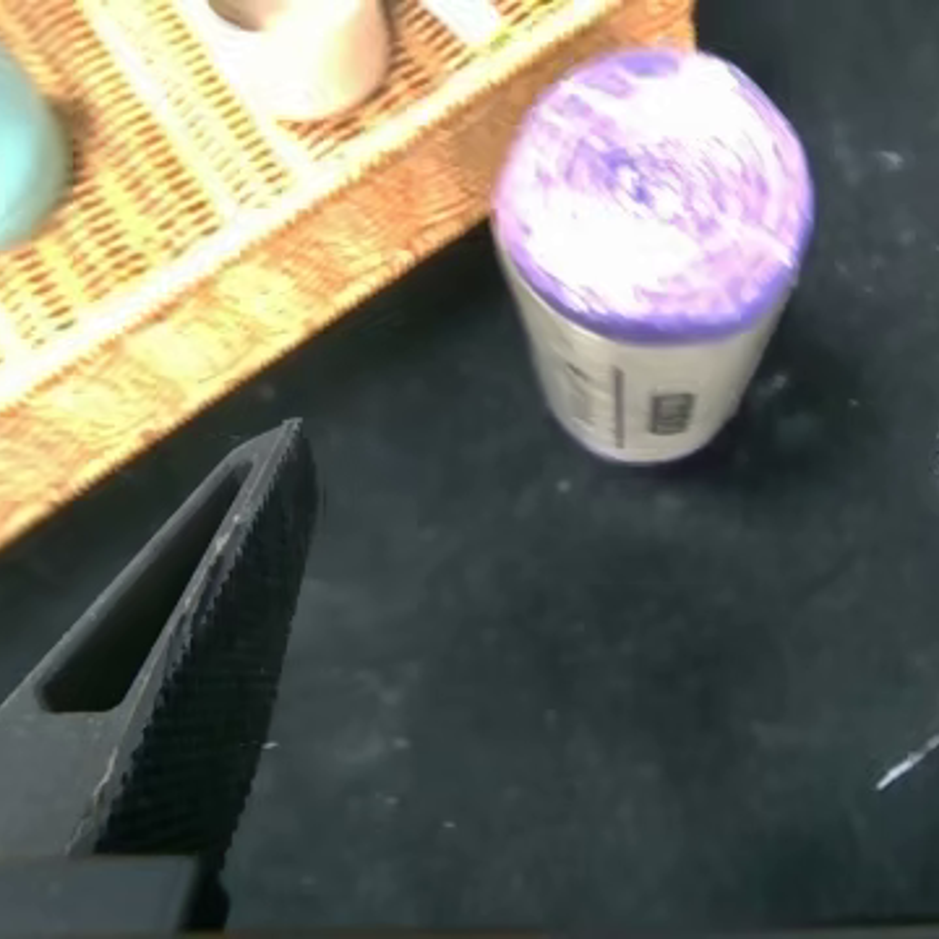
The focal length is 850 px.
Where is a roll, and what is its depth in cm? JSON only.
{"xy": [653, 256], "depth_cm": 16.3}
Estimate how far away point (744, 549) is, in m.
0.264
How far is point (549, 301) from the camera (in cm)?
16.9
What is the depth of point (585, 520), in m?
0.268
